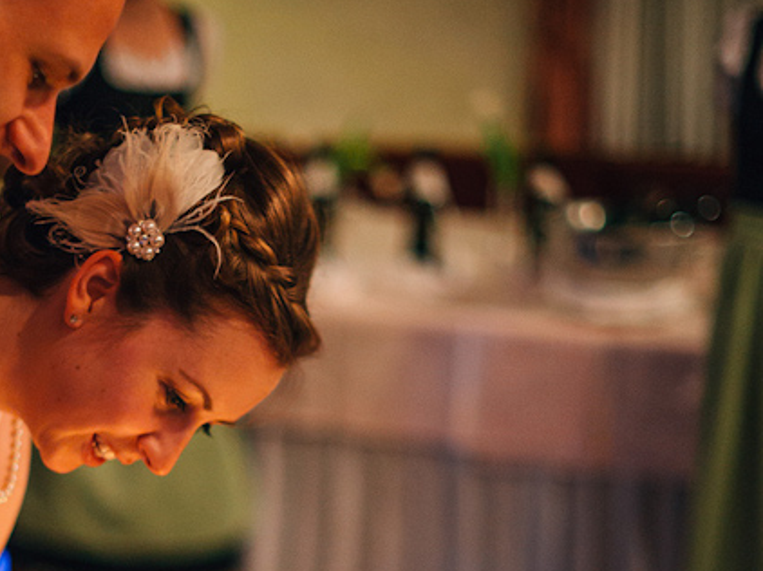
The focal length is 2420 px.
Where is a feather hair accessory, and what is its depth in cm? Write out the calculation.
Position in the image: (140, 194)
Opposite edges: (51, 235), (219, 156)
Span in the image = sqrt((219 - 51)^2 + (235 - 156)^2) = 186 px
True span ≈ 13.4 cm
Distance from the camera = focal length * true span / span in the image = 2420 * 13.4 / 186 = 174.3 cm
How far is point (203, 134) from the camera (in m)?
1.756
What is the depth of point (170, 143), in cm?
173.4
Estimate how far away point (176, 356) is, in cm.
177.2
